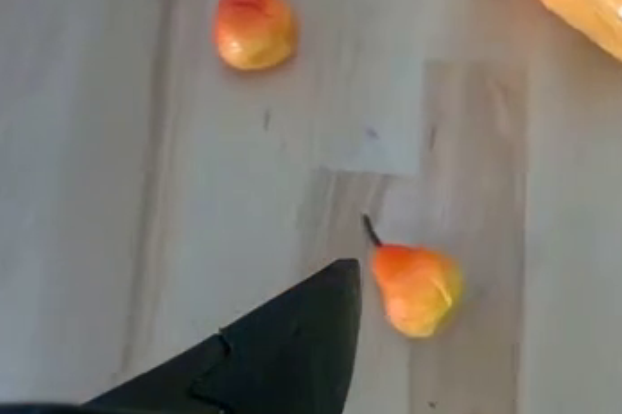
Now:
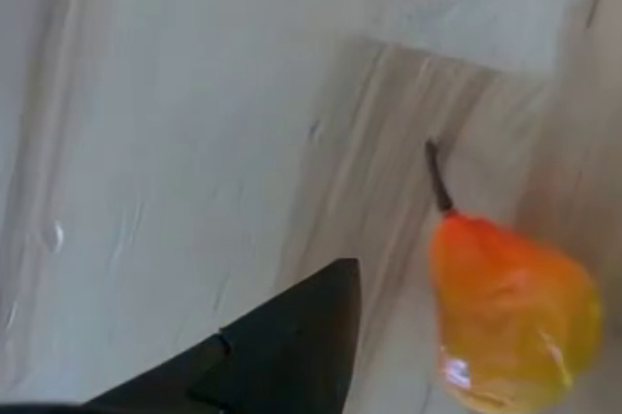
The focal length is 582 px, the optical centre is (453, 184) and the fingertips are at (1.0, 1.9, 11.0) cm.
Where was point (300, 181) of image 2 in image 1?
[298, 246]
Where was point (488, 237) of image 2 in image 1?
[403, 252]
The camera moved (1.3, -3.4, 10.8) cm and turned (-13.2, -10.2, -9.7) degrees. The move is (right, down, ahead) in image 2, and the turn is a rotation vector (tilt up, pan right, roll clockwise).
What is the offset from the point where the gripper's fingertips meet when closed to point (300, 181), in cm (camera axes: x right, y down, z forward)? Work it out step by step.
Match in image 1: (298, 246)
Lens distortion: small
With the camera's turn undone = (298, 246) rotated by (13.2, 10.2, 9.7) degrees = (408, 94)
Shift in x = 408 − 300 = 108 px
Pixels from centre = 408 − 453 = -45 px
Depth = (focal length × move right − pixels from centre × move ahead) ÷ shift = (582 × 1.3 − (-45) × 10.8) ÷ 108 = (756.6 − (-486)) ÷ 108 = 1242.6 ÷ 108 = 11.5 cm
Right of the camera = (x − centre x) × depth ÷ focal length = (300 − 453) × 11.5 ÷ 582 = -3.0 cm
Down from the camera = (y − centre y) × depth ÷ focal length = (181 − 184) × 11.5 ÷ 582 = -0.1 cm
Offset = (right, down, depth) − fingertips = (-3.0, -0.1, 11.5) − (1.0, 1.9, 11.0) = (-4.0, -2.0, 0.5) cm
If I closed now, would that point be between the fingertips? maybe
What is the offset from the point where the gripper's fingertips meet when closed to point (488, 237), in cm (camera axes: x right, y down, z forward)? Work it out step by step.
Match in image 1: (403, 252)
Lens distortion: small
With the camera's turn undone = (403, 252) rotated by (13.2, 10.2, 9.7) degrees = (508, 117)
Shift in y = 117 − 237 = -120 px
Pixels from centre = 117 − 184 = -67 px
Depth = (focal length × move down − pixels from centre × move ahead) ÷ shift = (582 × (-3.4) − (-67) × 10.8) ÷ (-120) = (-1978.8 − (-723.6)) ÷ (-120) = -1255.2 ÷ (-120) = 10.5 cm
Right of the camera = (x − centre x) × depth ÷ focal length = (488 − 453) × 10.5 ÷ 582 = 0.6 cm
Down from the camera = (y − centre y) × depth ÷ focal length = (237 − 184) × 10.5 ÷ 582 = 1.0 cm
Offset = (right, down, depth) − fingertips = (0.6, 1.0, 10.5) − (1.0, 1.9, 11.0) = (-0.4, -0.9, -0.5) cm
If I closed now, would that point be between the fingertips? maybe
